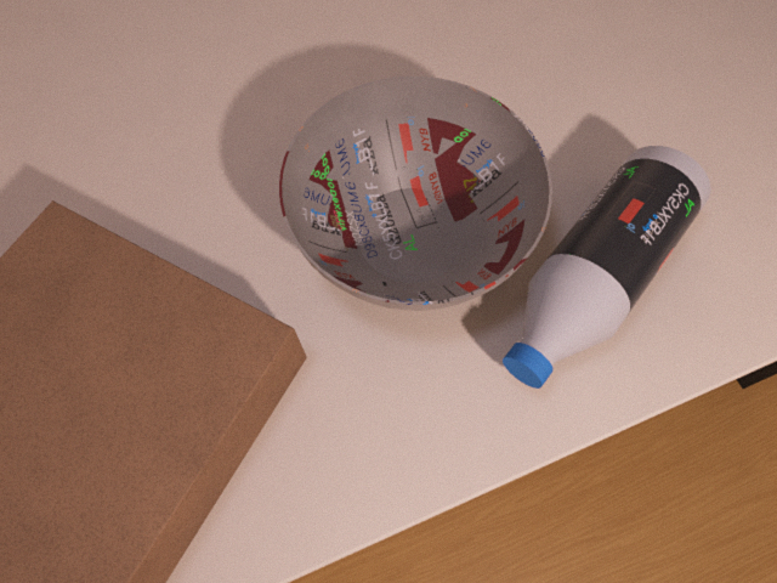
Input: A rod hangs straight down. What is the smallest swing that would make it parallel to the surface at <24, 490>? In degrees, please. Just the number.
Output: 90
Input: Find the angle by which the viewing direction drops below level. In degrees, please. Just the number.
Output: 66
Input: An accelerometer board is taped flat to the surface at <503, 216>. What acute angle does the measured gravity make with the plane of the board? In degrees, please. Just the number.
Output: 39
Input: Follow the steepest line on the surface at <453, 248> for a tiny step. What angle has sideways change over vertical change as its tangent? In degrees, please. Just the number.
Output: 90
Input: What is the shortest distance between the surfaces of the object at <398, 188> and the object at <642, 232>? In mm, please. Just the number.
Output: 18
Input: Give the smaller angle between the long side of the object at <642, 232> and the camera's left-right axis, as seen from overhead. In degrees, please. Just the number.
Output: 51
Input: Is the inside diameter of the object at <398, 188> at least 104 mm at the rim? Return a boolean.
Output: true
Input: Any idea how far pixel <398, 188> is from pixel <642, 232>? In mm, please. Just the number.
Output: 184
